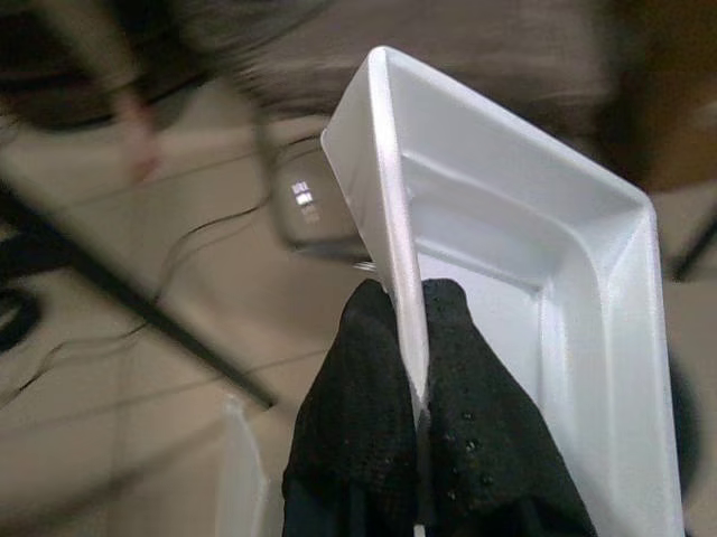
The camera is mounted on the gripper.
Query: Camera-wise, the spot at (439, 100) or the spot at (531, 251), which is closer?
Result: The spot at (439, 100).
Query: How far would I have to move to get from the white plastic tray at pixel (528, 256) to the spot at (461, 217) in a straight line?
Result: About 3.1 centimetres.
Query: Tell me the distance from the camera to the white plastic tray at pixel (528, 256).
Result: About 14.7 centimetres.
